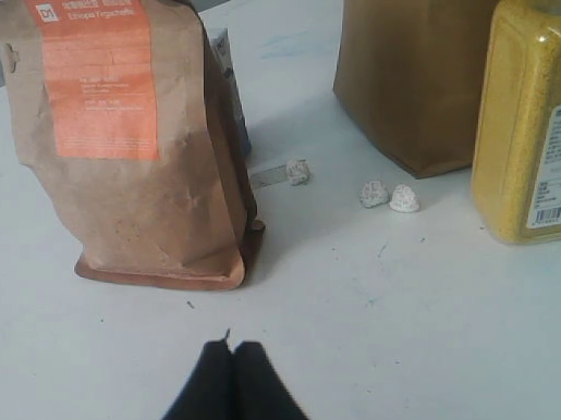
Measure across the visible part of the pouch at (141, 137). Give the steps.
Physical span ≈ 11.4 cm
Edges: (30, 167), (232, 113)
Span in the image = √((232 - 30)² + (167 - 113)²) = 209 px
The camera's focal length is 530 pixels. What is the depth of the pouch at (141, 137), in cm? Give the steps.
Depth = focal length · physical span / span in the image = 530 · 11.4 / 209 = 28.9 cm
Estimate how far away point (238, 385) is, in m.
0.094
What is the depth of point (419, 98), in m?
0.344
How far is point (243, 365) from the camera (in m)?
0.102
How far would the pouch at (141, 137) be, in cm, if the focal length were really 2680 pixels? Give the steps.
Depth = focal length · physical span / span in the image = 2680 · 11.4 / 209 = 146.2 cm
